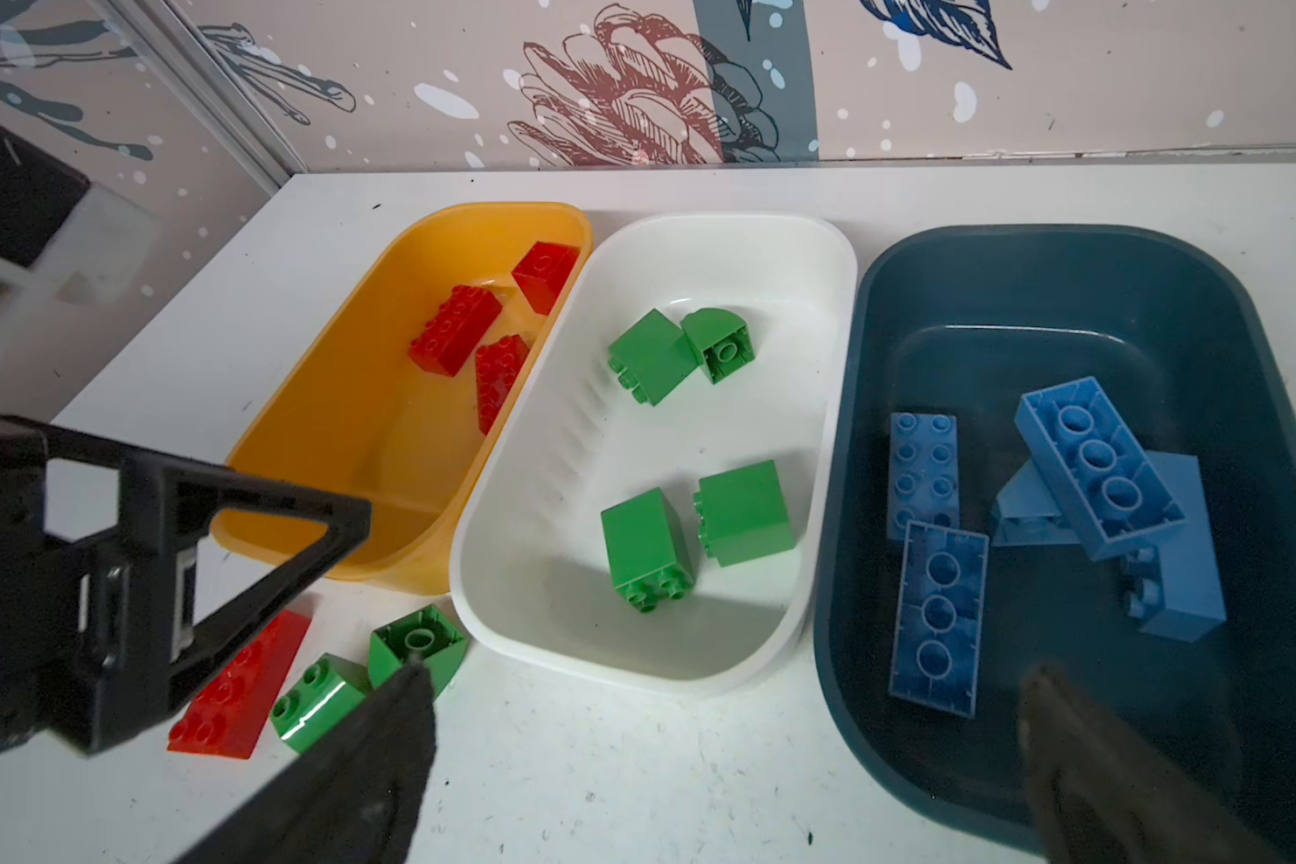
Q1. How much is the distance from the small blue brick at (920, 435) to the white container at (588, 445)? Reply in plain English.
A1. In the real scene, the small blue brick at (920, 435) and the white container at (588, 445) are separated by 18.8 centimetres, point to point.

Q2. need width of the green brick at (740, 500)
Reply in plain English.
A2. The width of the green brick at (740, 500) is 4.0 centimetres.

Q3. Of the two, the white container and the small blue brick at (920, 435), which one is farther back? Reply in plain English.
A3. In this photo, of the white container and the small blue brick at (920, 435), the more distant one is the white container.

